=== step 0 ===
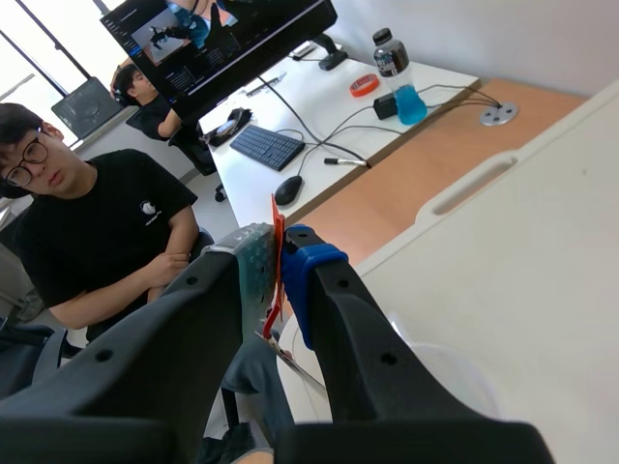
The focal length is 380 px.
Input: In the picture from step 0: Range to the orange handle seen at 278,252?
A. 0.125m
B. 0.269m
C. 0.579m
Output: A
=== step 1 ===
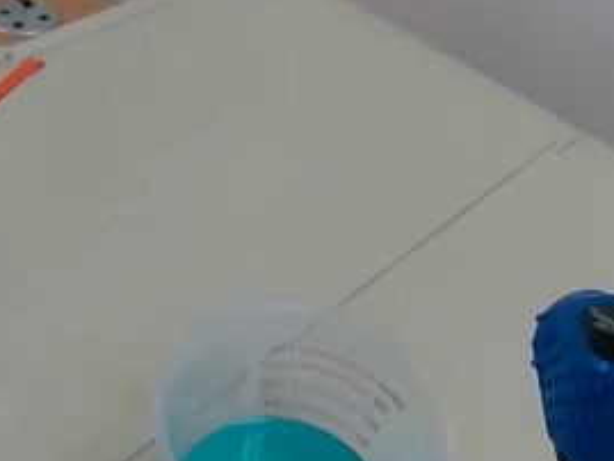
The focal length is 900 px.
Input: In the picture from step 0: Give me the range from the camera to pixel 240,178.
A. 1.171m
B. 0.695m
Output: A
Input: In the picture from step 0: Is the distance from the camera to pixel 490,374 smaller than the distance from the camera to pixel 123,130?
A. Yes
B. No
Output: A
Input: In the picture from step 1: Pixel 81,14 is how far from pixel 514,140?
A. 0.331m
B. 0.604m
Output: B
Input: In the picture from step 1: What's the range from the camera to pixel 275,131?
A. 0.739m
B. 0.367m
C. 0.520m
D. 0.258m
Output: C
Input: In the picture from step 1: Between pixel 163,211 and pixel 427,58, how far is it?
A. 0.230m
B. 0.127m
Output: A
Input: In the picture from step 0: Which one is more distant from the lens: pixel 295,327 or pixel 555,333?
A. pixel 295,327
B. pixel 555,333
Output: A
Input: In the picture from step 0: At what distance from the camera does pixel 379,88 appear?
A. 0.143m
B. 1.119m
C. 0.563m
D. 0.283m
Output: B
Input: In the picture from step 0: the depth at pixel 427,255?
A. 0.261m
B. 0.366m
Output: B
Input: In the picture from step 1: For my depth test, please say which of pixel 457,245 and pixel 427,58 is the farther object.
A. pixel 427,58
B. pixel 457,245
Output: A
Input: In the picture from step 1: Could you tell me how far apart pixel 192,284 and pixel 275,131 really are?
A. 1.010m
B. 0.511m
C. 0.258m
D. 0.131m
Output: D
